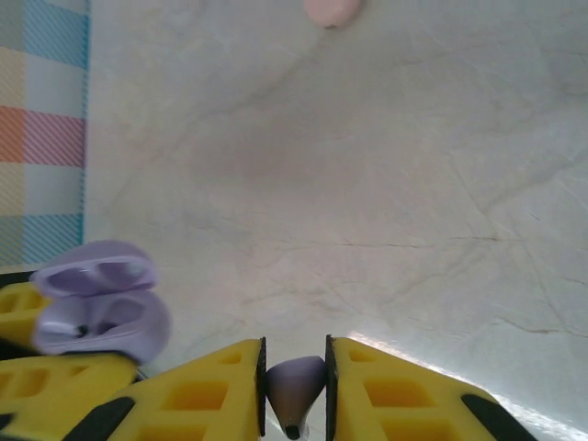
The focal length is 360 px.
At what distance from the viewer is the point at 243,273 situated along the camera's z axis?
0.351 meters

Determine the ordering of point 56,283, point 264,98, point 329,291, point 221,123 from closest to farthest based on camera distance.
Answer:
point 56,283, point 329,291, point 264,98, point 221,123

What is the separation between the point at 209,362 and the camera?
0.247ft

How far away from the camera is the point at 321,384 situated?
90 mm

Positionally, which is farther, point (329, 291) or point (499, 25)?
point (329, 291)

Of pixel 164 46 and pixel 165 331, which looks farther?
pixel 164 46

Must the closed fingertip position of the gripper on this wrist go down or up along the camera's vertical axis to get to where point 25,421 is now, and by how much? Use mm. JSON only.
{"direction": "down", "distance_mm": 31}

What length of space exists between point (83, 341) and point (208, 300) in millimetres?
263

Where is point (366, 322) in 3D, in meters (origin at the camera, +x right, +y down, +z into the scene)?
(0.056, 0.073, 0.262)

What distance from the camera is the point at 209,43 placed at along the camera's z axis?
1.221 feet

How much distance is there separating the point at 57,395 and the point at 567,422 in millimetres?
237

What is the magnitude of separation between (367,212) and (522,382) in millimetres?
135

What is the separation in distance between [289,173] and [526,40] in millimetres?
180

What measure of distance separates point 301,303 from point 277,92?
0.598 feet

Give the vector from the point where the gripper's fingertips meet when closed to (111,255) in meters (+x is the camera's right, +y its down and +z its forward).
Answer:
(-0.069, -0.022, 0.043)

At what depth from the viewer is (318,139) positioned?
11.25 inches

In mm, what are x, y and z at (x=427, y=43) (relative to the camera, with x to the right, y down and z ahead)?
(87, -113, 226)

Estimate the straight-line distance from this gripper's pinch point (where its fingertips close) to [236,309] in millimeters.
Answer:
277

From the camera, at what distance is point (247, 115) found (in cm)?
33.9

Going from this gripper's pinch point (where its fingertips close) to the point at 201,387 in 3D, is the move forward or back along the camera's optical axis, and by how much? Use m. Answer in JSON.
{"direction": "back", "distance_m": 0.024}

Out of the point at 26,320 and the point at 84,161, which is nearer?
the point at 26,320

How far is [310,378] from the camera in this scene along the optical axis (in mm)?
88

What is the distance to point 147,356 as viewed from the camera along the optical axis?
0.459ft

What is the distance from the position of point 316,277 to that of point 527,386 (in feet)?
0.498

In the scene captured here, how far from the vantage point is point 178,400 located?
68 mm

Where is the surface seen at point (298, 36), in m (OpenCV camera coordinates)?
(0.007, -0.153, 0.295)

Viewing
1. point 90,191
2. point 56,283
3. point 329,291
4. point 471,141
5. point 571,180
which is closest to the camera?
point 56,283
